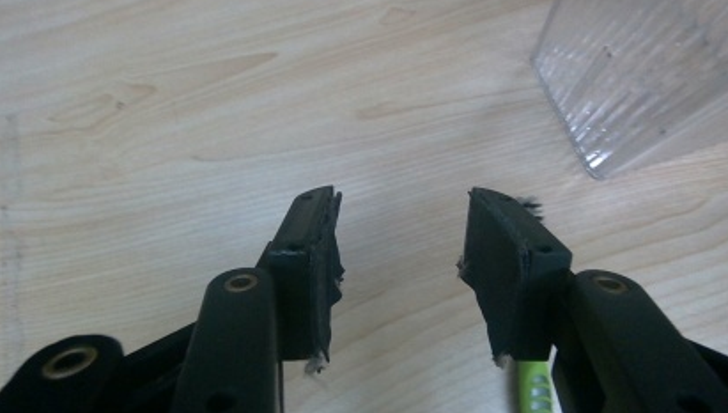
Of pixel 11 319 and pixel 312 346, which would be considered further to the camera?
pixel 11 319

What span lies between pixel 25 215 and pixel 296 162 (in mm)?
145

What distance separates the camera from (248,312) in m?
0.064

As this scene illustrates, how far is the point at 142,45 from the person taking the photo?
23.0 cm

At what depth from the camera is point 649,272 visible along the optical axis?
0.176 m

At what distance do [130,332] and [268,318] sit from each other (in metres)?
0.156

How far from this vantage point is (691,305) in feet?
0.560

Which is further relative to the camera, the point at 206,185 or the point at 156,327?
the point at 206,185

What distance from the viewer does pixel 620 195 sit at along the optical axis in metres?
0.187

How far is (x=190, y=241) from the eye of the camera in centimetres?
19.2

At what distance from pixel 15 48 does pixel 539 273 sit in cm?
31.3

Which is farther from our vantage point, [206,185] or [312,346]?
[206,185]

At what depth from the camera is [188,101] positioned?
216mm

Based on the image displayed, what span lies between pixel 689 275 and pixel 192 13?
302 millimetres

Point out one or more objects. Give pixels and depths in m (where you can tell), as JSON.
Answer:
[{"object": "clear box", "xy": [642, 75]}, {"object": "green handle", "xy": [532, 394], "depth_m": 0.155}]

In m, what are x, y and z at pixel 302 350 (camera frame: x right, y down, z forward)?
(-0.013, 0.029, 0.078)

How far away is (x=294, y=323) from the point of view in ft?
0.255

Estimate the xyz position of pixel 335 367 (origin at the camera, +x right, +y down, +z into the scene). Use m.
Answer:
(-0.013, 0.072, 0.171)
